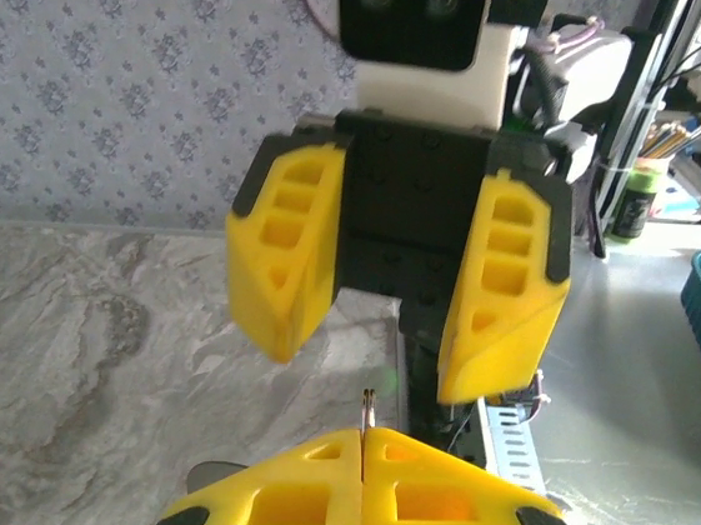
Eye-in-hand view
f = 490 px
Looking through the camera, the spot at pixel <677, 300> is about 63.1 cm away.
The camera sees the spot at pixel <334, 39> at a depth of 61.4 cm.
A straight line from the spot at pixel <677, 300> to the spot at pixel <466, 306> would be 65.7 cm long.
From the lens, the spot at pixel <397, 513> is about 6.8 cm away.
